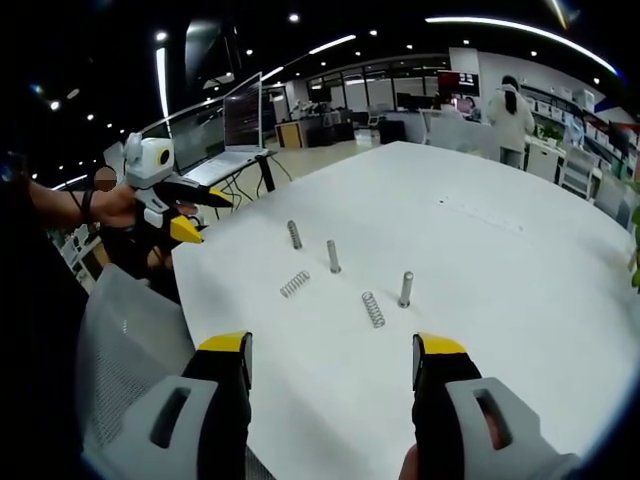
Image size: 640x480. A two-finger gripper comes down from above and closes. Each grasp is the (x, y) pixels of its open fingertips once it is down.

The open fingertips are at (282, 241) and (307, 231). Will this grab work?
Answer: Yes

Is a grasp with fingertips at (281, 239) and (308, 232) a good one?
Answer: Yes

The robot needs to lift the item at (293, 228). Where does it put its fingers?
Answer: [[280, 238], [309, 234]]

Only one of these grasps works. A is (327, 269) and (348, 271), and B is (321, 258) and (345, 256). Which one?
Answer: B

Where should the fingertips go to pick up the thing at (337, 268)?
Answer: [[317, 258], [350, 257]]

